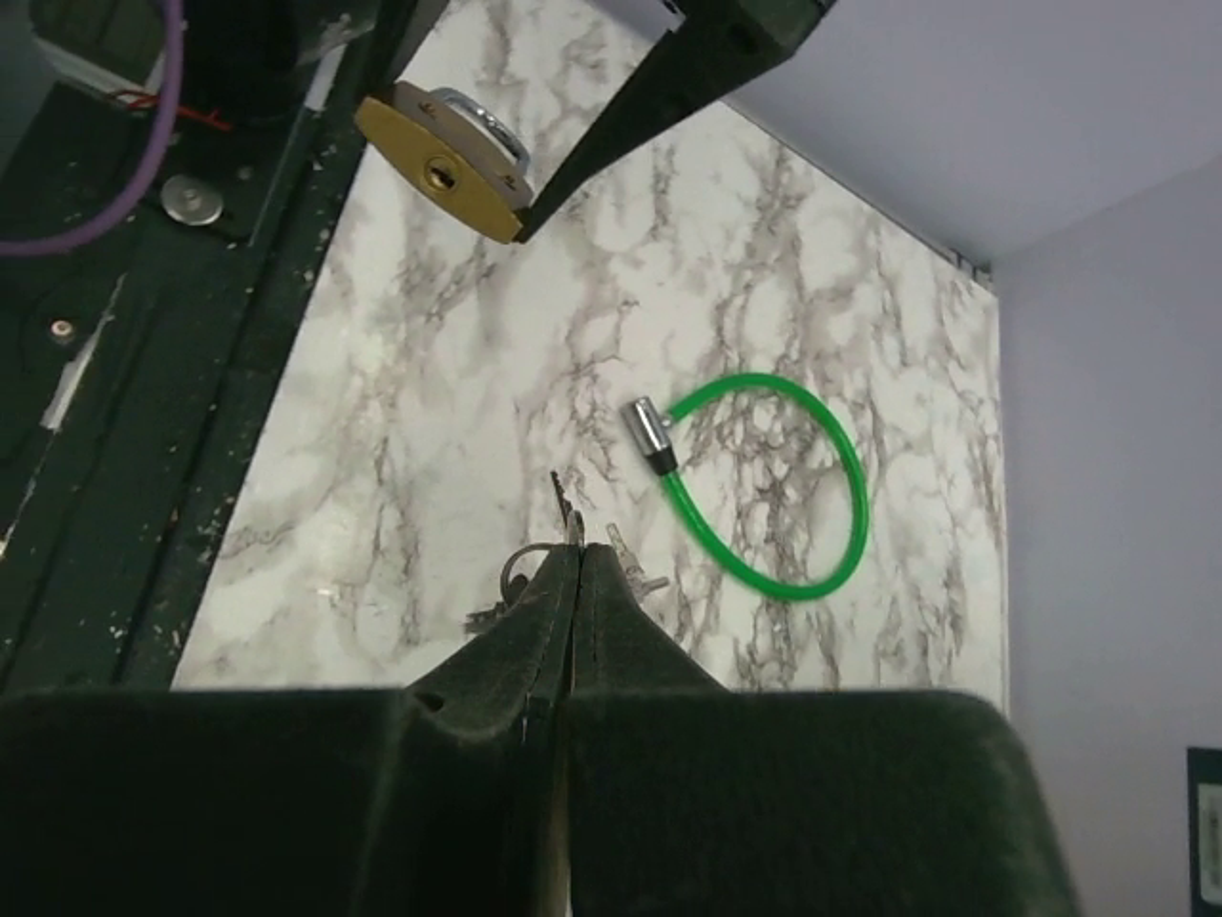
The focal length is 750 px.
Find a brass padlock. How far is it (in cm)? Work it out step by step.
Position in the image: (472, 172)
Edges: (382, 92), (525, 209)
Size in the image = √((525 − 382)² + (209 − 92)²) = 185 px
True size ≈ 5.3 cm
Depth = focal length × true size / size in the image = 750 × 5.3 / 185 = 21.5 cm
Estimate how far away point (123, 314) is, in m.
0.39
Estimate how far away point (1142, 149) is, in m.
0.74
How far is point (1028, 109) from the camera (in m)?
0.71
